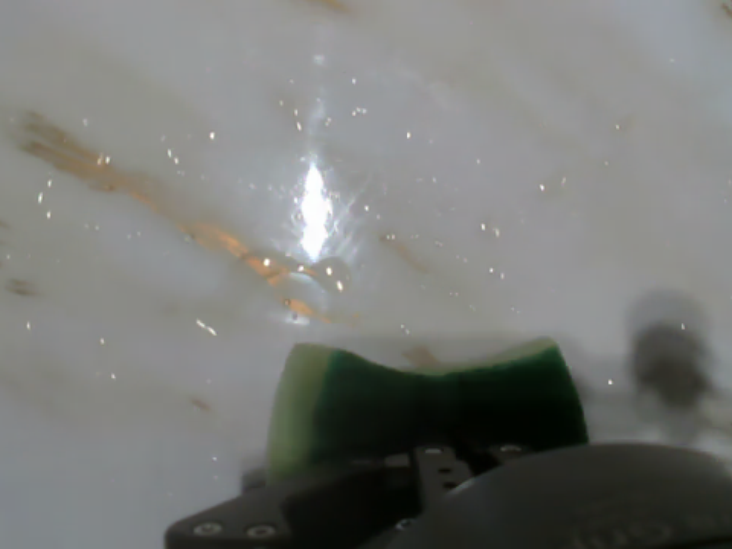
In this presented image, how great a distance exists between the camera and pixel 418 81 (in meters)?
0.240

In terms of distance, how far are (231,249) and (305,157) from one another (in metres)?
0.041

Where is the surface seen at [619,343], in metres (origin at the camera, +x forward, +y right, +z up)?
(0.243, 0.087, -0.024)

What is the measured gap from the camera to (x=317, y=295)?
0.772 feet

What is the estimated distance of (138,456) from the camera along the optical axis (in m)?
0.229

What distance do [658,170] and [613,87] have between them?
0.032 metres

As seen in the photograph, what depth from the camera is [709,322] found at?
9.66 inches

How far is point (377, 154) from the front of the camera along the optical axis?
0.238 meters

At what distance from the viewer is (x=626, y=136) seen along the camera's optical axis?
0.245 meters

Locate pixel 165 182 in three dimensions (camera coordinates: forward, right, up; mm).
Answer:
(232, -68, 31)

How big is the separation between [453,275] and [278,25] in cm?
10.5

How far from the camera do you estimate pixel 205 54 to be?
235 mm

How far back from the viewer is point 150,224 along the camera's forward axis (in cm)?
23.2

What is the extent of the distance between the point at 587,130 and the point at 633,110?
0.057 ft

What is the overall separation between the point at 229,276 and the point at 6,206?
78mm

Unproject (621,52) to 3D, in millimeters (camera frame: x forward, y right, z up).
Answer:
(245, 88, 77)

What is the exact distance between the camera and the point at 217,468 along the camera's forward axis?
0.231 meters
